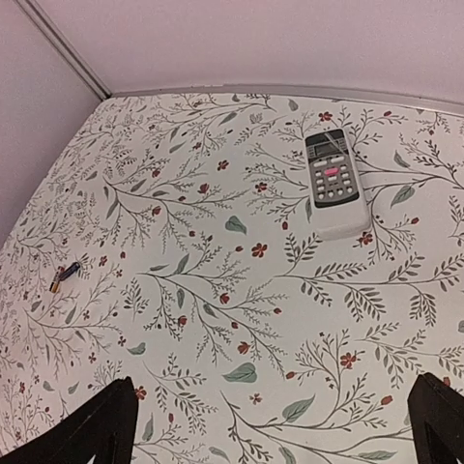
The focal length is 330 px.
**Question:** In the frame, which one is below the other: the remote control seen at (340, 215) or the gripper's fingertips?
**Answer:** The gripper's fingertips

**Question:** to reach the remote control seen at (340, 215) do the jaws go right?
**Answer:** Yes

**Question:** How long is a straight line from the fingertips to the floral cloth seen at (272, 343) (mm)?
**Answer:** 198 mm

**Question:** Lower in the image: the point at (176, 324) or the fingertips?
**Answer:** The fingertips

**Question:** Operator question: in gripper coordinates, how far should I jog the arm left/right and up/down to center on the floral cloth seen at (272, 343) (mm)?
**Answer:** Right: 3 mm, down: 124 mm

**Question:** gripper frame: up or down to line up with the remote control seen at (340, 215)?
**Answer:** Down

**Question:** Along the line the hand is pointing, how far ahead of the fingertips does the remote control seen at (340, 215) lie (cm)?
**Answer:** 22.1 cm

